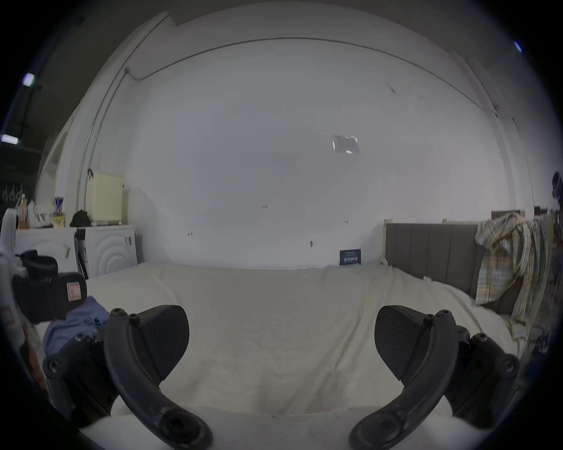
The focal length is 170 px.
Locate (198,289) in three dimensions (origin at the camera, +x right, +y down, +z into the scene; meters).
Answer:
(-0.418, 0.325, 0.734)

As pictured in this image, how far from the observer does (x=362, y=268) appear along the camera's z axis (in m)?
1.026

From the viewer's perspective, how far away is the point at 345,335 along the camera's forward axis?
39.1cm

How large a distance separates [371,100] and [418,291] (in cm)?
168.2

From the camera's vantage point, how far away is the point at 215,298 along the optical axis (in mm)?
649

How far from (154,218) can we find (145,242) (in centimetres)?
27.0

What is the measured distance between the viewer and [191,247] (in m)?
1.267

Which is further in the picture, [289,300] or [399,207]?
[399,207]

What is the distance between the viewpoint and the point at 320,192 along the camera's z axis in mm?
1231

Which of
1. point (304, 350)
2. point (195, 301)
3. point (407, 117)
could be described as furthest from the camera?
point (407, 117)

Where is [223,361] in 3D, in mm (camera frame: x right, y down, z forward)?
(-144, 337, 303)

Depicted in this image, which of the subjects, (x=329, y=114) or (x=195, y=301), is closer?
(x=195, y=301)

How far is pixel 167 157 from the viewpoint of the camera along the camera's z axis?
1273mm

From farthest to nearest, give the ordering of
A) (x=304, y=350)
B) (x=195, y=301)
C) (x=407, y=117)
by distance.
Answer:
1. (x=407, y=117)
2. (x=195, y=301)
3. (x=304, y=350)

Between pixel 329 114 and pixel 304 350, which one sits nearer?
pixel 304 350

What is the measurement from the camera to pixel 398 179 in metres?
1.199

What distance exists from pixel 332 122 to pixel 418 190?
3.303 ft

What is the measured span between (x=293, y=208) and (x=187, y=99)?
1640mm

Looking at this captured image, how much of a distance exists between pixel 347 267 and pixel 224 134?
1.453 m

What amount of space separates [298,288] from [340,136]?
120.8 centimetres

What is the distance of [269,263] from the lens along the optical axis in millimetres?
1238

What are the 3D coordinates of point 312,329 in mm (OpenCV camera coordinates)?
(96, 323, 447)

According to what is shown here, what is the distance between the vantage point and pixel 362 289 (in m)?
0.691
